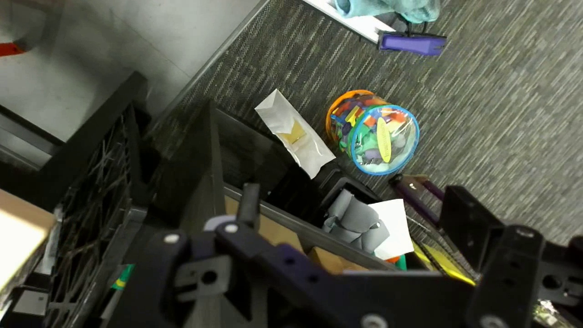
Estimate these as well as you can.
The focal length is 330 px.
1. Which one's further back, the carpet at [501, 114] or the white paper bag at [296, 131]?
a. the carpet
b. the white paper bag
a
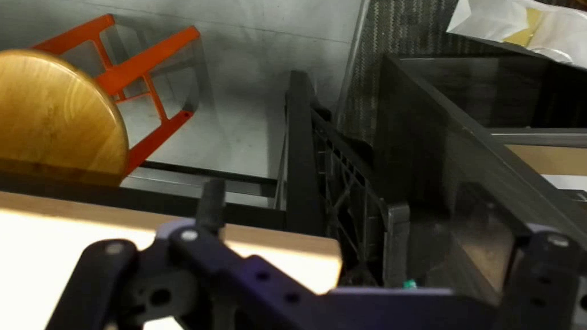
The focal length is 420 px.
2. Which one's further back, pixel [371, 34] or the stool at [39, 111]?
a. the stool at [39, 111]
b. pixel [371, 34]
b
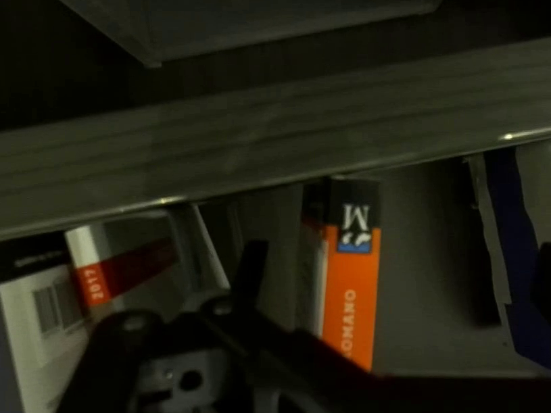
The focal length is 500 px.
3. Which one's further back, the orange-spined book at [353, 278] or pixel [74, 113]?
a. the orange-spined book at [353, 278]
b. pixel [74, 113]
b
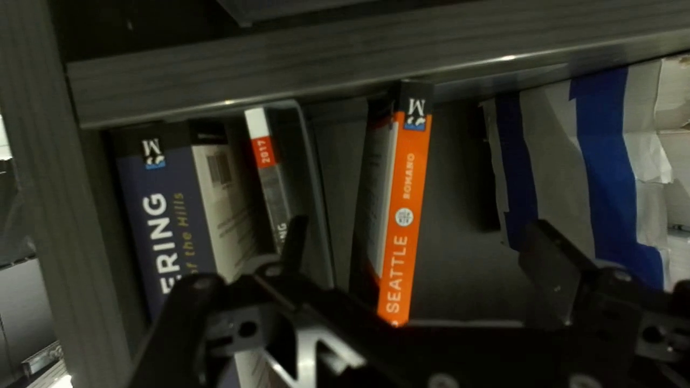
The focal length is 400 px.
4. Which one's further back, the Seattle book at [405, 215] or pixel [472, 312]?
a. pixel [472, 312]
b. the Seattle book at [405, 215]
a
